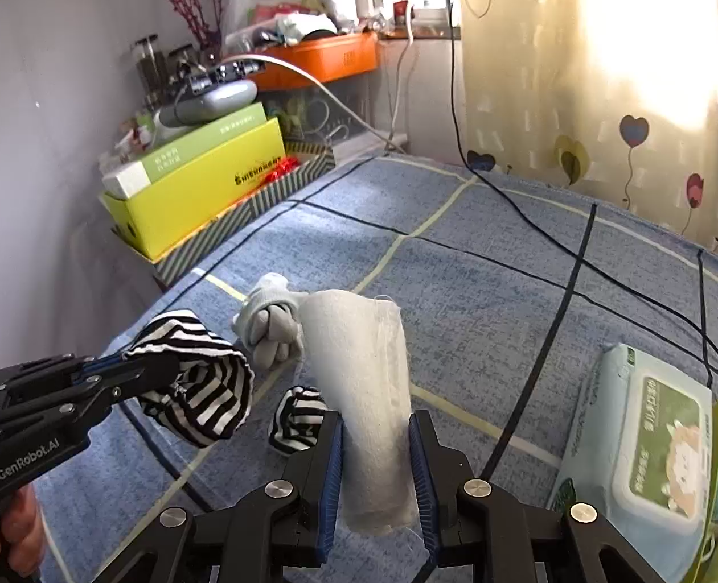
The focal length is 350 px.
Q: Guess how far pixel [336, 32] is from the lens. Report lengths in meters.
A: Roughly 0.486 meters from the viewpoint.
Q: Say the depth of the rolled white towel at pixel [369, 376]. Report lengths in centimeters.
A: Roughly 12.2 centimeters.
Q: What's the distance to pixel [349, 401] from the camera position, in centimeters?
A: Estimated at 11.6 centimeters.
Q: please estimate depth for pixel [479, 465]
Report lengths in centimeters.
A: It's about 19.1 centimeters away.
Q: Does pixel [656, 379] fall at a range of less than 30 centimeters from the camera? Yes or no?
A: yes
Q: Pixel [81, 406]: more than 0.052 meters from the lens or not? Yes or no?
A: yes
